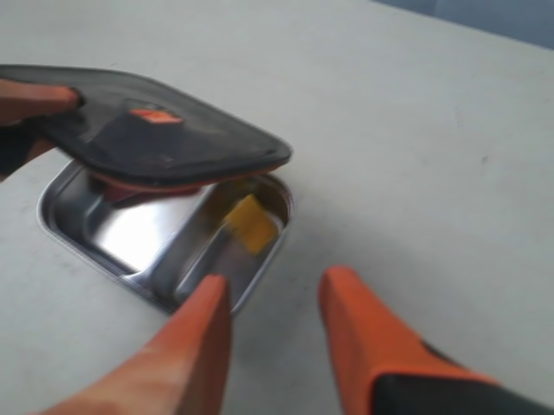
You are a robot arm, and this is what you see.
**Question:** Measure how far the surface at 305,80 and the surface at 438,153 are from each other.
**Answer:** 17.8 cm

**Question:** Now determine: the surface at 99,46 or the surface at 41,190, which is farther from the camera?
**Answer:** the surface at 99,46

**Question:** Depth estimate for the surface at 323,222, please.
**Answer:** 42.8 cm

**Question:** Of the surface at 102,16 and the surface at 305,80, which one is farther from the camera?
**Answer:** the surface at 102,16

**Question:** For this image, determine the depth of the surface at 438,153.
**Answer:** 45.4 cm

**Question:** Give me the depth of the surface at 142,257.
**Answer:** 42.8 cm

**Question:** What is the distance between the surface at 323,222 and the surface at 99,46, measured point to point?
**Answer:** 39.6 cm

